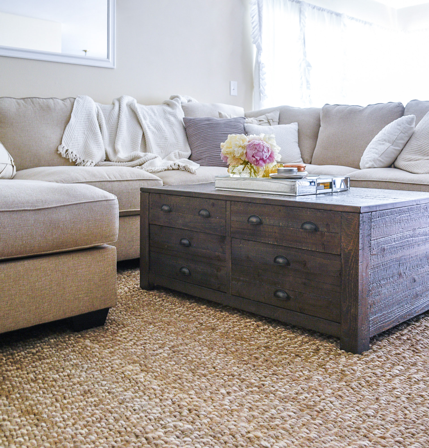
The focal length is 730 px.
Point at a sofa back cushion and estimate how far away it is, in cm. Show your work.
Position in the image: (350, 131)
Edge pixels: (312, 159), (400, 102)
Size in the image = √((400 − 312)² + (159 − 102)²) = 105 px
Actual size ≈ 65.4 cm
Distance = focal length × actual size ÷ size in the image = 730 × 65.4 ÷ 105 = 454.7 cm
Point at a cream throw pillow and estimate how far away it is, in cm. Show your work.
Position in the image: (258, 119)
Edge pixels: (219, 116), (278, 119)
Size in the image = √((278 − 219)² + (119 − 116)²) = 59 px
Actual size ≈ 40.1 cm
Distance = focal length × actual size ÷ size in the image = 730 × 40.1 ÷ 59 = 496.2 cm
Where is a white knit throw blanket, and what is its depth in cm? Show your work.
Position in the image: (128, 134)
Edge pixels: (65, 131), (187, 139)
Size in the image = √((187 − 65)² + (139 − 131)²) = 122 px
Actual size ≈ 71.1 cm
Distance = focal length × actual size ÷ size in the image = 730 × 71.1 ÷ 122 = 425.4 cm
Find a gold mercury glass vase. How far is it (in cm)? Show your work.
Position in the image: (252, 170)
Edge pixels: (228, 171), (282, 165)
Size in the image = √((282 − 228)² + (171 − 165)²) = 54 px
Actual size ≈ 24.6 cm
Distance = focal length × actual size ÷ size in the image = 730 × 24.6 ÷ 54 = 332.6 cm
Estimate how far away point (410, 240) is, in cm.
289.8
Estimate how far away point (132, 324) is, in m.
2.96
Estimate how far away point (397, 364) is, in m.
2.65
